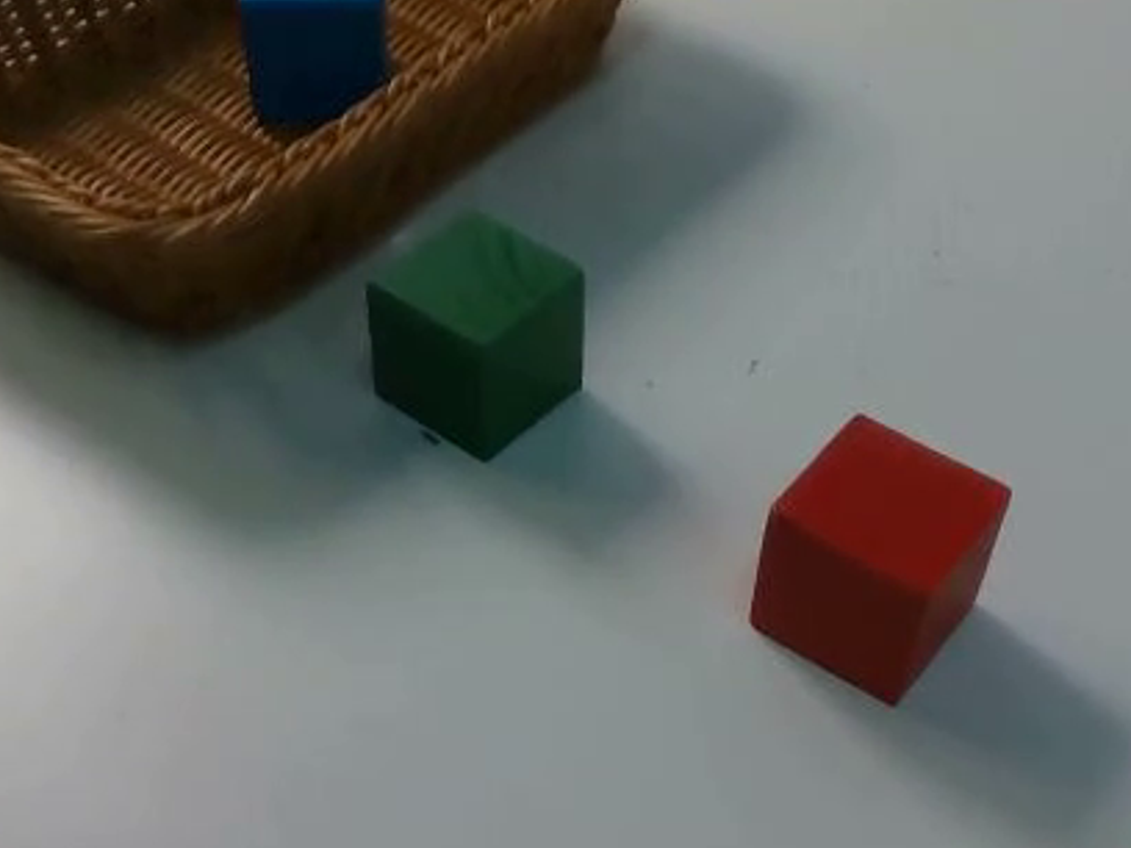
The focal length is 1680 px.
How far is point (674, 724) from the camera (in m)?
0.474
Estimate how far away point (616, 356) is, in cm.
57.4
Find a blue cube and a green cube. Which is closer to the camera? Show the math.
Blue cube: at (311, 23), depth ≈ 60.8 cm
Green cube: at (478, 331), depth ≈ 50.6 cm
Depths: 50.6 < 60.8
Closer: green cube
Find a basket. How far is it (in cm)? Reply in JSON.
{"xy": [123, 236], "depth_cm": 50.7}
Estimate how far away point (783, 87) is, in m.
0.678
